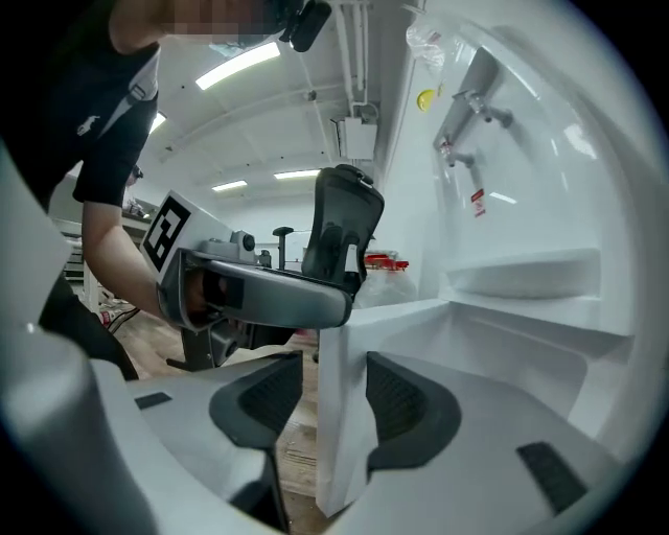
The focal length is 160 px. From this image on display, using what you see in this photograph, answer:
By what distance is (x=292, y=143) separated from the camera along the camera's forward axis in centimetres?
288.0

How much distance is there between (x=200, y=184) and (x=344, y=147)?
15.616 feet

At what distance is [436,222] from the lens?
2.664 ft

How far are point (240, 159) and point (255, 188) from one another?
50.59 inches

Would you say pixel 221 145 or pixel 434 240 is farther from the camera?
pixel 221 145

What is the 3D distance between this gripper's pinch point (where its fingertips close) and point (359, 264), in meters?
0.812

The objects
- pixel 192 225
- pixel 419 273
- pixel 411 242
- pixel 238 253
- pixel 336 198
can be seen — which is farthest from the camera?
pixel 411 242

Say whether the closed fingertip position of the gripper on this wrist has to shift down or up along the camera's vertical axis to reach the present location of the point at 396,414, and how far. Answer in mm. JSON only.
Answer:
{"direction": "down", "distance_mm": 23}

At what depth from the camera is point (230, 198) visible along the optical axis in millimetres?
4781

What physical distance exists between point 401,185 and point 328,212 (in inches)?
48.71

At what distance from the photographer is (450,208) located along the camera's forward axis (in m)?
0.257

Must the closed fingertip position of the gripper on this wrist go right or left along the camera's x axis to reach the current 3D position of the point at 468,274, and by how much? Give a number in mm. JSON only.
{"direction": "right", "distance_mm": 185}

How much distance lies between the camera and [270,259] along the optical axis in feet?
14.466

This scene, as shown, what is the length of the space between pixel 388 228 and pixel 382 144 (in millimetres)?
1713

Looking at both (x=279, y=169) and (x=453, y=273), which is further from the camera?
(x=279, y=169)

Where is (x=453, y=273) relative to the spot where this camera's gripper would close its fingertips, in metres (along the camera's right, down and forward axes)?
(0.196, -0.051, 0.112)

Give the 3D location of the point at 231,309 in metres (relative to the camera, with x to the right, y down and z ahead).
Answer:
(-0.060, 0.022, 0.081)

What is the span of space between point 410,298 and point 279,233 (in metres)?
0.809

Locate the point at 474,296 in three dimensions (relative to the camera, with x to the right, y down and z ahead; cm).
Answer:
(19.2, 3.3, 17.5)

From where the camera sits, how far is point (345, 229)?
87.5 cm

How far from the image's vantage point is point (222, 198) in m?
4.711

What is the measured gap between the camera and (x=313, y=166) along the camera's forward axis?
360.0 cm

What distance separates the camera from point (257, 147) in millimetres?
2883

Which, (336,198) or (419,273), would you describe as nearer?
(336,198)

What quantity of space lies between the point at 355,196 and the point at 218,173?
5051 mm

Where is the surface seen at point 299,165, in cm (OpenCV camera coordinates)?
(-92.3, -276.2, 358.9)

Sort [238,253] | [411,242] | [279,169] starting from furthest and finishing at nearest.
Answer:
[279,169] > [411,242] > [238,253]
